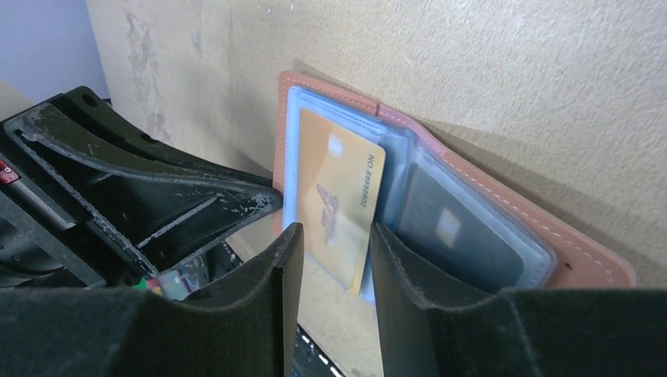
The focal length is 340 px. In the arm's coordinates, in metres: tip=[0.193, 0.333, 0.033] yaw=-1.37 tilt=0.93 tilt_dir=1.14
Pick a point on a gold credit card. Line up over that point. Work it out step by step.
Gold credit card: at (341, 160)
Spot straight below the gripper: (354, 221)
Offset right in the image ≈ -0.008 m
Offset up in the image ≈ 0.027 m
Image right, in the arm's axes = (cos(yaw), sin(yaw)) = (cos(-1.37), sin(-1.37)) = (0.199, -0.980)
Image up, in the arm's axes = (-sin(yaw), cos(yaw)) = (0.980, 0.199)
Move = offset right × image right + offset up × image up = -0.008 × (0.199, -0.980) + 0.027 × (0.980, 0.199) = (0.025, 0.013) m
Goal = tip + move = (0.193, 0.333) + (0.025, 0.013) = (0.218, 0.346) m
Distance to move = √(0.025² + 0.013²) = 0.028 m
Lined up already (within 0.02 m)? 0.028 ≥ 0.02, so no
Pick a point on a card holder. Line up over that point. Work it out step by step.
Card holder: at (587, 266)
Spot straight below the gripper: (354, 221)
Offset right in the image ≈ 0.087 m
Offset up in the image ≈ 0.016 m (measured parallel to the ground, though from here the point appears below the landing spot)
Image right, in the arm's axes = (cos(yaw), sin(yaw)) = (cos(-1.37), sin(-1.37)) = (0.199, -0.980)
Image up, in the arm's axes = (-sin(yaw), cos(yaw)) = (0.980, 0.199)
Move = offset right × image right + offset up × image up = 0.087 × (0.199, -0.980) + 0.016 × (0.980, 0.199) = (0.033, -0.082) m
Goal = tip + move = (0.193, 0.333) + (0.033, -0.082) = (0.226, 0.251) m
Distance to move = √(0.033² + (-0.082)²) = 0.088 m
Lined up already (within 0.02 m)? 0.088 ≥ 0.02, so no
